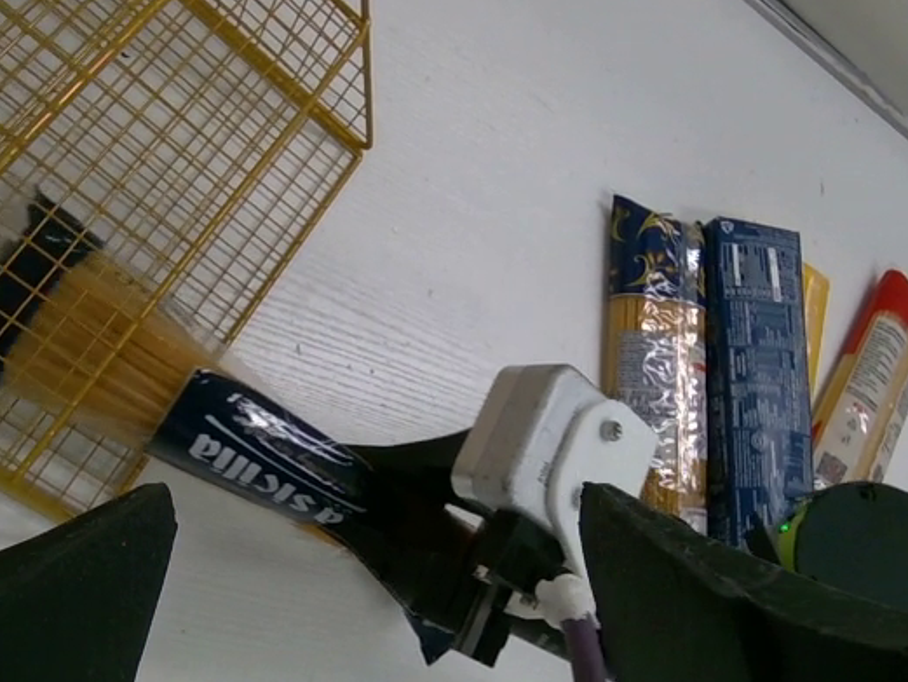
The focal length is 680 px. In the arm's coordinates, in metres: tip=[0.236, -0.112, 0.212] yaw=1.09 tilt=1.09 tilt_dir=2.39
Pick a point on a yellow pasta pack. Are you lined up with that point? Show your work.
Yellow pasta pack: pixel (255, 457)
Spot straight below the gripper: (194, 507)
Offset right in the picture: about 0.008 m
Offset up in the picture: about 0.019 m
Picture right, in the arm's axes = (cos(yaw), sin(yaw)) = (cos(1.09), sin(1.09)) = (0.462, 0.887)
Picture up, in the arm's axes = (-sin(yaw), cos(yaw)) = (-0.887, 0.462)
Move = offset right * picture right + offset up * picture up = 0.008 * (0.462, 0.887) + 0.019 * (-0.887, 0.462) = (-0.013, 0.016) m
Target = tip + move = (0.236, -0.112) + (-0.013, 0.016) = (0.223, -0.096) m
Length of the move = sqrt((-0.013)^2 + 0.016^2) = 0.021 m
Lined up (within 0.02 m)? 0.021 >= 0.02, so no
